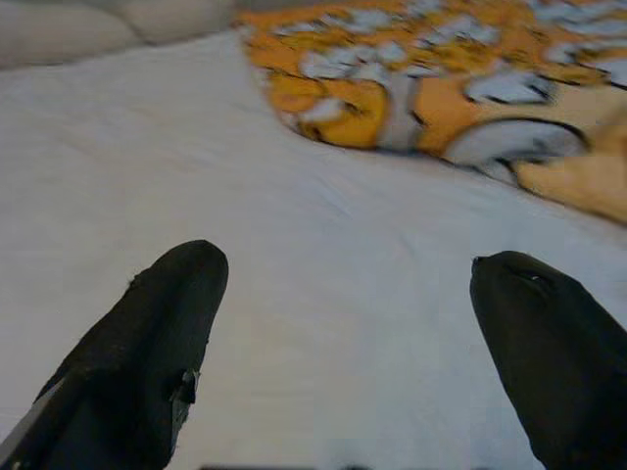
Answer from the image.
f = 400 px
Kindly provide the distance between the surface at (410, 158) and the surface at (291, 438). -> ~326 millimetres
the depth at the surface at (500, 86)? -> ~417 millimetres
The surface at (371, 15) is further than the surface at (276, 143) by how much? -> ~431 millimetres
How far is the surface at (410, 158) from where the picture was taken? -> ~459 millimetres
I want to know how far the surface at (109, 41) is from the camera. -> ~967 millimetres
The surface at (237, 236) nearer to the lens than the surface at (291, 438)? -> no
